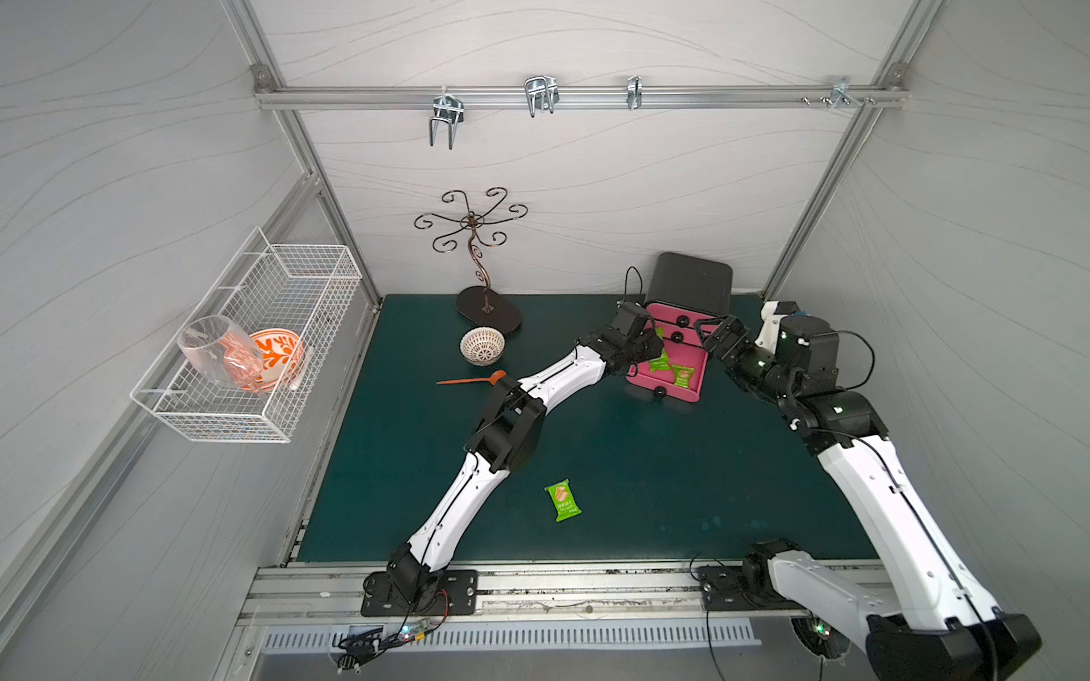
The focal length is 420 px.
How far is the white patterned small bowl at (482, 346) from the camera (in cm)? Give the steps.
True span: about 10.8 cm
Opposite edges: (473, 364), (492, 327)
Span in the image = sqrt((492 - 473)^2 + (364 - 327)^2) = 42 px
Distance = focal length * true span / span in the image = 420 * 10.8 / 42 = 108.0 cm
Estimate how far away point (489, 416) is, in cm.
64.9
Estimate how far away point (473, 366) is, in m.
1.069
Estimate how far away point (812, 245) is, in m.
1.100
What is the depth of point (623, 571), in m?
0.788
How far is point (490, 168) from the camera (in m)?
0.987
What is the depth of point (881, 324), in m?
0.848
